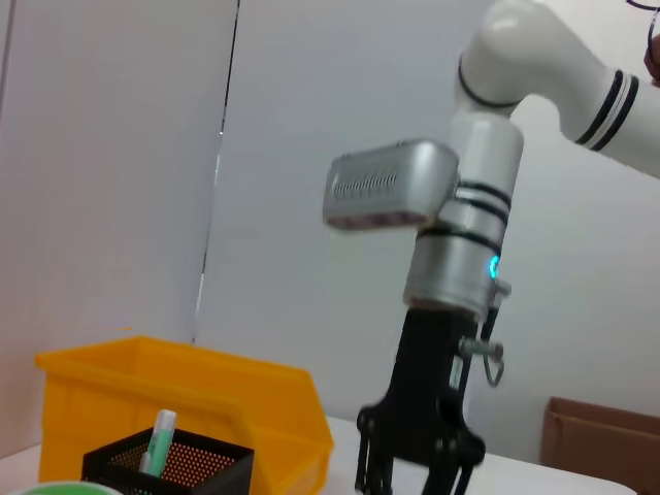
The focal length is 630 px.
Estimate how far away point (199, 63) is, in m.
0.83
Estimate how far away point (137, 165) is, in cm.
73.1
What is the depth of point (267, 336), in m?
0.90
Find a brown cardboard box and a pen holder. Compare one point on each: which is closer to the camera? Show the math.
Brown cardboard box: pixel (592, 440), depth ~ 223.7 cm
Pen holder: pixel (204, 466), depth ~ 39.5 cm
Depths: 39.5 < 223.7
Answer: pen holder
